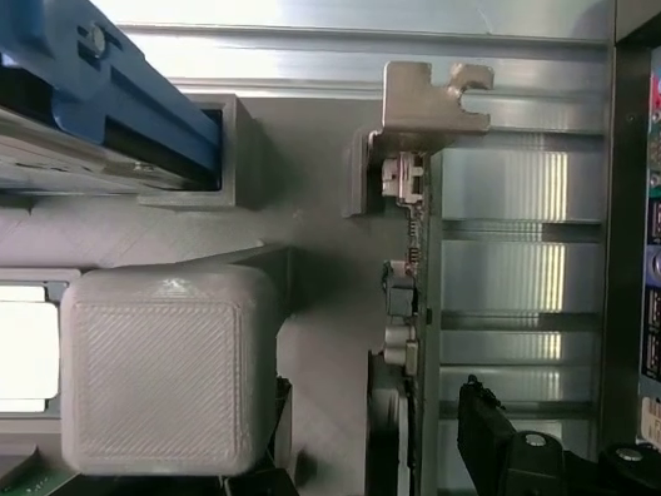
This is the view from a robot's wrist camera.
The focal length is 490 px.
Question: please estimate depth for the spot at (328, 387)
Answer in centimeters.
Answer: 20.9 centimeters.

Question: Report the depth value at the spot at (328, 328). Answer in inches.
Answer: 8.2 inches.

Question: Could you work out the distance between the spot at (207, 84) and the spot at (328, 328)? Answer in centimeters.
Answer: 11.6 centimeters.

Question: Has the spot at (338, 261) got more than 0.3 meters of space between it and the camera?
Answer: No.

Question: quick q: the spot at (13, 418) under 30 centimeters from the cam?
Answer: Yes.

